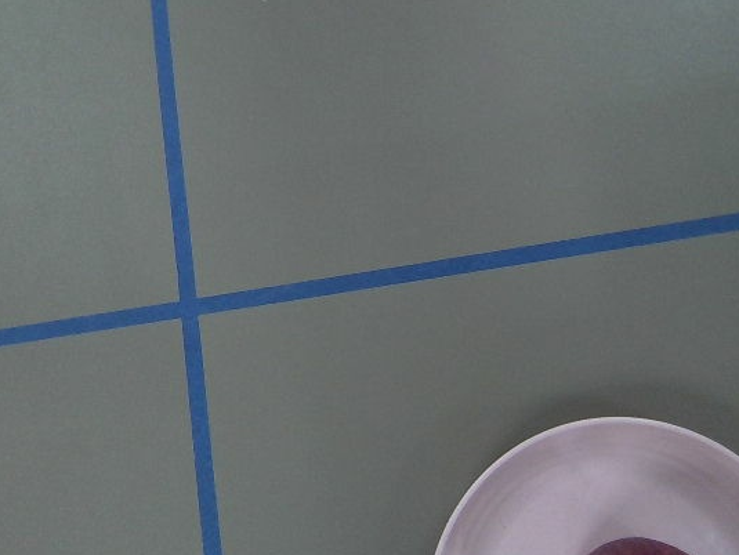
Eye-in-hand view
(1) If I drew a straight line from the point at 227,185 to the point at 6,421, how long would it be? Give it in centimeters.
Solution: 18.9 cm.
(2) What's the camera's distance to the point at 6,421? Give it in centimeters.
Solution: 38.0 cm.
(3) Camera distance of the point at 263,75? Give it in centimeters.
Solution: 40.2 cm.
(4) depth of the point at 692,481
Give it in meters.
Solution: 0.333 m.
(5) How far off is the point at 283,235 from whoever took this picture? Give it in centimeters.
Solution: 38.4 cm.
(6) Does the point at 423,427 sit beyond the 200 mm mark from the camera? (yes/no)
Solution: Yes.
